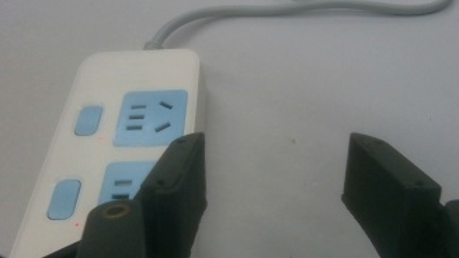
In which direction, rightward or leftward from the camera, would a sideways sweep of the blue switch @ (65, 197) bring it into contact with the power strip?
rightward

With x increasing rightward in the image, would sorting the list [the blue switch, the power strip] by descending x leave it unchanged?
no

